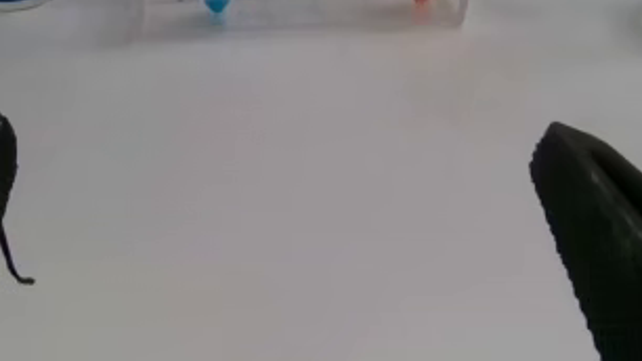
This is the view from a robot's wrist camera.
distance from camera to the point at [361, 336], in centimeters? 29.7 cm
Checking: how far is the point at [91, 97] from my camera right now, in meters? 0.410 m
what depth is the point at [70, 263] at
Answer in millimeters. 313 mm
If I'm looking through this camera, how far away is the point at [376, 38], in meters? 0.478 m
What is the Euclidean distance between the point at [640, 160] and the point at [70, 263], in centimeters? 30.6 cm
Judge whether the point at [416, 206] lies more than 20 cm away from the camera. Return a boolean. true
